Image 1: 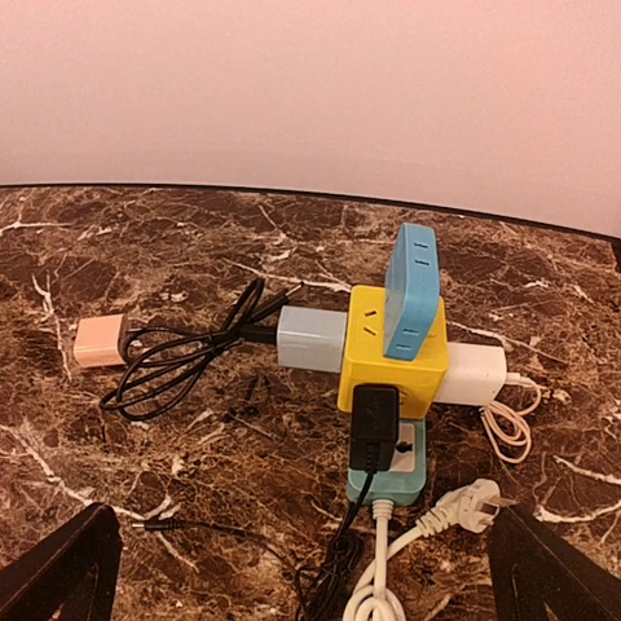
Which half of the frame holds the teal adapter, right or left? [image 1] right
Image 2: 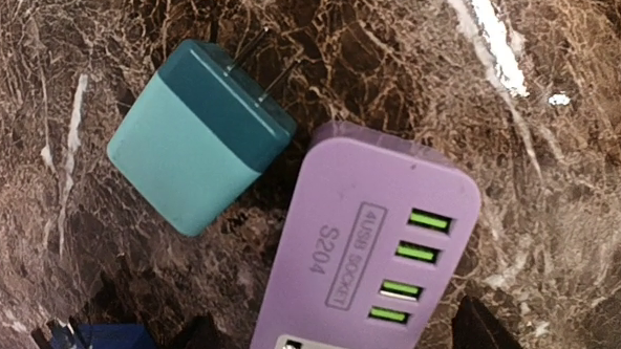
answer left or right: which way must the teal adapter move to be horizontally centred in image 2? right
